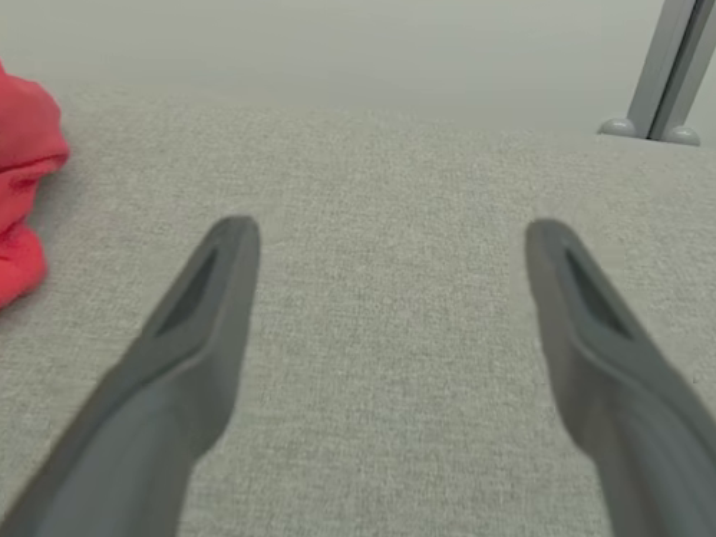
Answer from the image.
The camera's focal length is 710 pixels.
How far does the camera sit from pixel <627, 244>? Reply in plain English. It's about 0.32 m away.
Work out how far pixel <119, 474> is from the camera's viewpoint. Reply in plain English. Around 0.07 m.
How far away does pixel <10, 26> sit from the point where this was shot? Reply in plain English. Roughly 0.73 m from the viewpoint.
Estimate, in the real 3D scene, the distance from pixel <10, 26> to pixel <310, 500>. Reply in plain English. Around 0.70 m, point to point.
